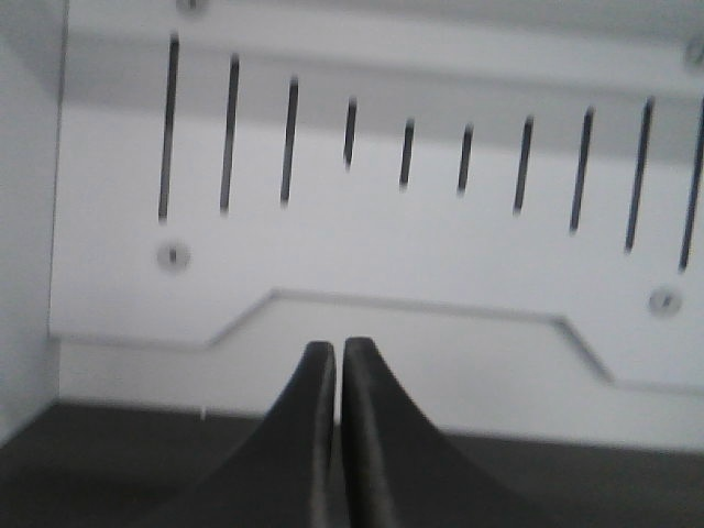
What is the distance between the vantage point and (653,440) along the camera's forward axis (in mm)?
1000

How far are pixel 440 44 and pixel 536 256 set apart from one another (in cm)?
39.4

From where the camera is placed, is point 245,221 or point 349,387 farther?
point 245,221

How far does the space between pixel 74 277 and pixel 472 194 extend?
27.13 inches

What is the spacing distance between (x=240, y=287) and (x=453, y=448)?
85.5 cm

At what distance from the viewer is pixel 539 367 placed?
97.4 centimetres

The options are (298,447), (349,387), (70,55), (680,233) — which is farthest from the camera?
(680,233)

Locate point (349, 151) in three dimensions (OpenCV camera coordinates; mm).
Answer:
(19, -151, 917)

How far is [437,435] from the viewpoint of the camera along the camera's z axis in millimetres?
105

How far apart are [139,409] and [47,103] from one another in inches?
21.24

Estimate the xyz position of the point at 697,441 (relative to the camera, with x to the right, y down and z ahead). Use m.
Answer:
(0.661, 0.370, 1.003)

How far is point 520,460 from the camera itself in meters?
0.929

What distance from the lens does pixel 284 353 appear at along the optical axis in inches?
38.09

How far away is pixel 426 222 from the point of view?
3.049 feet

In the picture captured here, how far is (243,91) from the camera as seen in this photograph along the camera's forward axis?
0.899 meters

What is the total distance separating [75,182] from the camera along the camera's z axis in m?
0.906

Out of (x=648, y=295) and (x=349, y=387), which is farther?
(x=648, y=295)

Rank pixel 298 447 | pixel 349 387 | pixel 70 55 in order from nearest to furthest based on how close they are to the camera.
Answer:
pixel 298 447 < pixel 349 387 < pixel 70 55

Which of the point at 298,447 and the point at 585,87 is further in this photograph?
the point at 585,87

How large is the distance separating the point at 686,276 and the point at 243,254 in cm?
76.2

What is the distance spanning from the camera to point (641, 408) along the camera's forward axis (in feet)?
3.248

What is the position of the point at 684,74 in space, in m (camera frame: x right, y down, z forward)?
(0.581, -0.279, 0.916)

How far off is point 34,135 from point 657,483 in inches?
43.91
